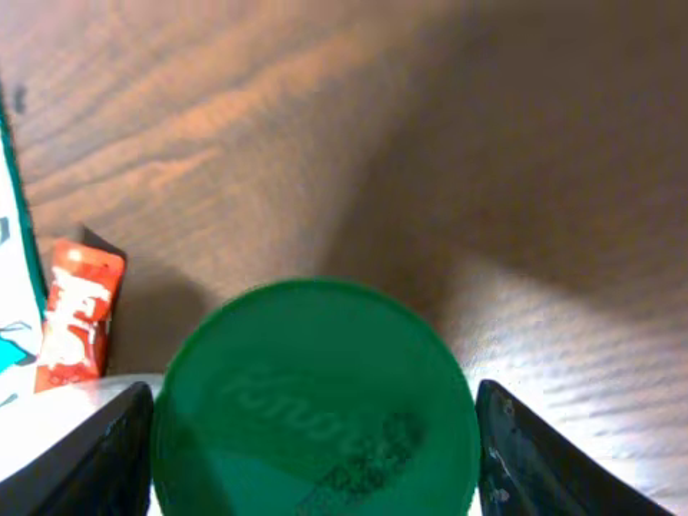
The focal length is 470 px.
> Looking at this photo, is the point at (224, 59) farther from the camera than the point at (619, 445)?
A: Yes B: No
A
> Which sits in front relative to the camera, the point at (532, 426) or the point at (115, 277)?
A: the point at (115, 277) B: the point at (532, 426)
B
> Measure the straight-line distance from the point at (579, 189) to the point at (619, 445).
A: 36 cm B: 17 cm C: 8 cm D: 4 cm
C
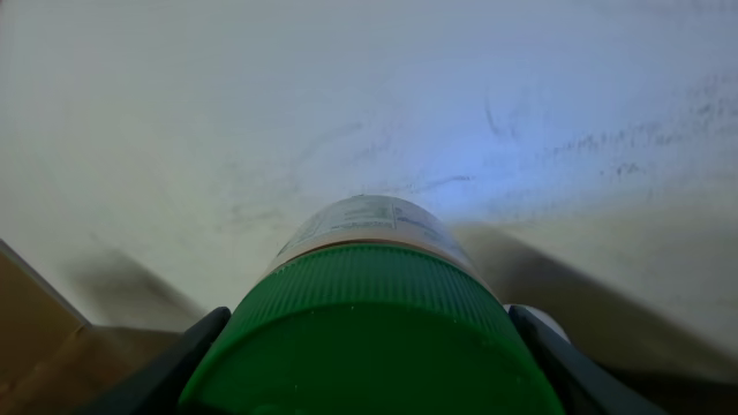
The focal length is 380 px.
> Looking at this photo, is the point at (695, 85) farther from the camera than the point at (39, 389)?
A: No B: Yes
A
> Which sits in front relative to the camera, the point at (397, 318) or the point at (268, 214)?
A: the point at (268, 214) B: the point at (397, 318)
B
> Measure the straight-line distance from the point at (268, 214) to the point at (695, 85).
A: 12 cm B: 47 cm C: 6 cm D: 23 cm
D
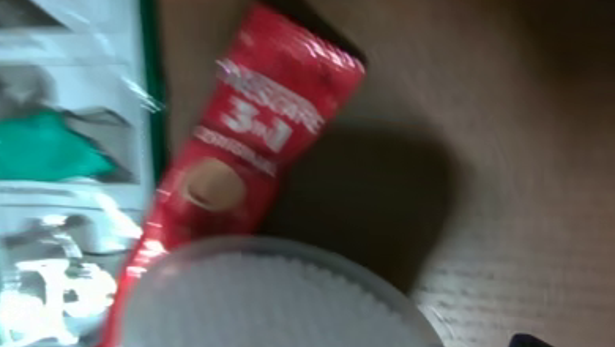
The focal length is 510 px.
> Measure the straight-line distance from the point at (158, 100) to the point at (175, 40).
2 cm
